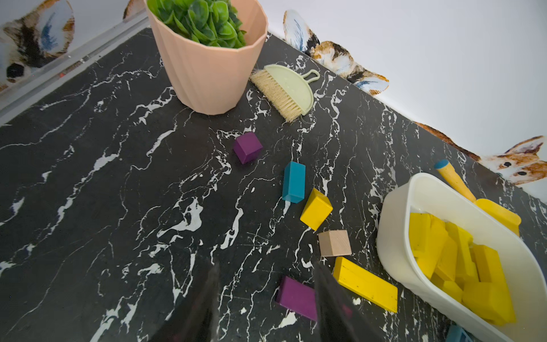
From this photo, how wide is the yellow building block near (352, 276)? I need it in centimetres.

3

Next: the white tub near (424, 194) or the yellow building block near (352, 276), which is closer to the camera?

yellow building block

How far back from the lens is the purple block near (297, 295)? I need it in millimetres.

223

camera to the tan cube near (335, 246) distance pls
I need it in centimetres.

25

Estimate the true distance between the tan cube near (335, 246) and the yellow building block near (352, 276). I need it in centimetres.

5

